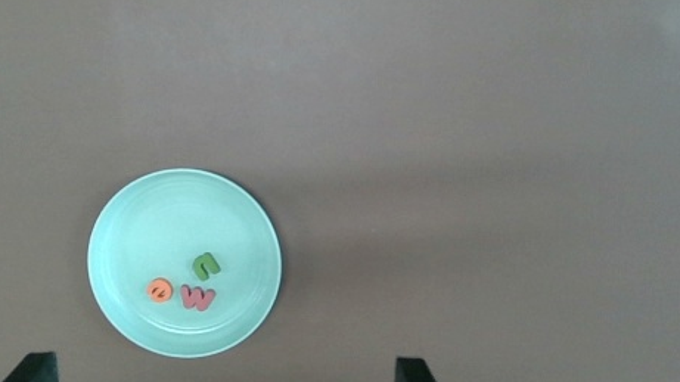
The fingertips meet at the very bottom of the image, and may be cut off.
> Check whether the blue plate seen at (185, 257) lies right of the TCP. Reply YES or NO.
NO
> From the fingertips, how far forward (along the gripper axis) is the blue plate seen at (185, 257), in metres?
Approximately 0.429 metres.
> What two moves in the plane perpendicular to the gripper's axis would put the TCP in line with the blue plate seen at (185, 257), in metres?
Left by 0.073 metres, down by 0.093 metres.
